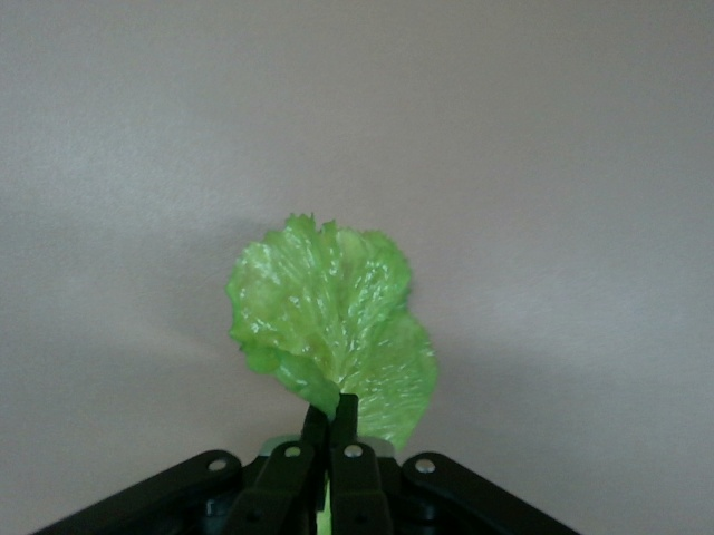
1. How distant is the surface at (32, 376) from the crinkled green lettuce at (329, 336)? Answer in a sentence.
The Euclidean distance from the crinkled green lettuce at (329, 336) to the surface at (32, 376) measures 6.2 inches.
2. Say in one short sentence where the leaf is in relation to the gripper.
The leaf is at the tips of the gripper's closed jaws.
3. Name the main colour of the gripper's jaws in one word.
Black
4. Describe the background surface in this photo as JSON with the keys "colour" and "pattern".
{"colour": "grey", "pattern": "plain"}
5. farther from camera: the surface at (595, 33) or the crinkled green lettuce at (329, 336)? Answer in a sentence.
Of the surface at (595, 33) and the crinkled green lettuce at (329, 336), the one sitting further away is the surface at (595, 33).
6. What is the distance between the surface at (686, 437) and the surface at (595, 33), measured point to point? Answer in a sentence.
The 3D distance between the surface at (686, 437) and the surface at (595, 33) comes to 9.3 inches.
